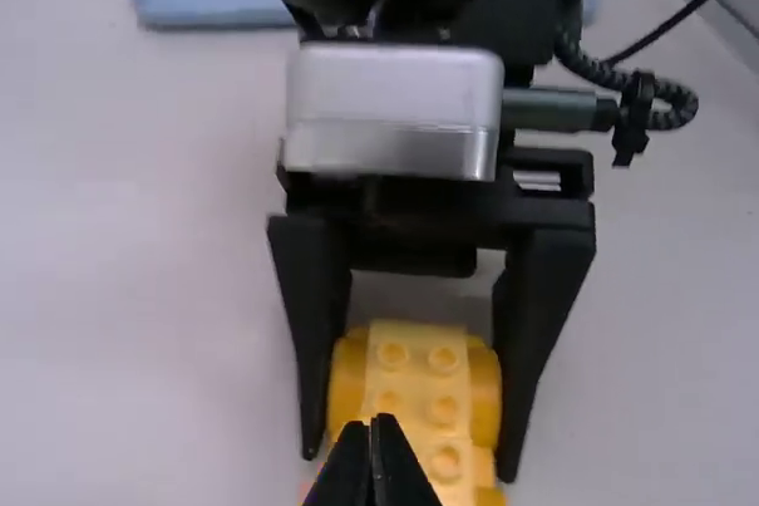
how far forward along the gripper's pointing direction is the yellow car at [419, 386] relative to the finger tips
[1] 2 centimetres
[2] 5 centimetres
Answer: 2
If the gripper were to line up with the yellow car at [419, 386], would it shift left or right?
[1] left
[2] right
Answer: 2
